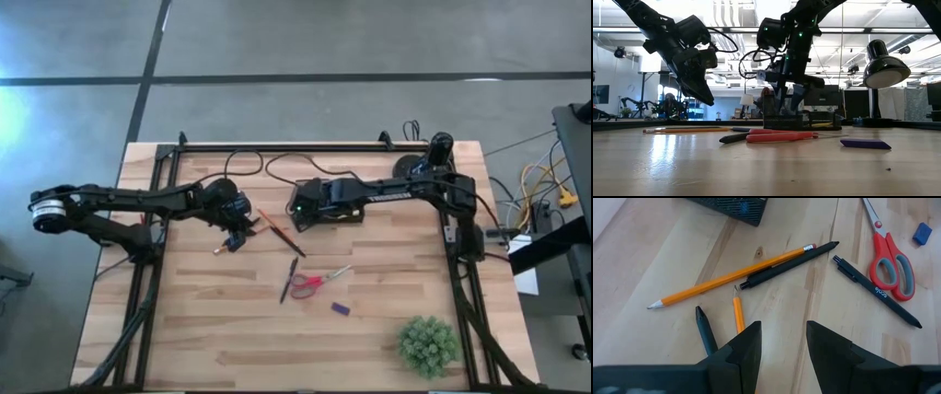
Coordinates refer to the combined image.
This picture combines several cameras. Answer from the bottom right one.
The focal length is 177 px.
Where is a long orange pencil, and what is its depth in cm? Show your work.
Location: (729, 277)
Edge pixels: (647, 308), (815, 245)
Span in the image = √((815 - 647)² + (308 - 245)²) = 179 px
Actual span ≈ 18.8 cm
Distance = focal length × actual span / span in the image = 177 × 18.8 / 179 = 18.6 cm
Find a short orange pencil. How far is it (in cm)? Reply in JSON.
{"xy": [738, 313], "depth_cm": 16.5}
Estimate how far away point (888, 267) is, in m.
0.233
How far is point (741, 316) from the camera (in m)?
0.165
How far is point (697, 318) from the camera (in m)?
0.154
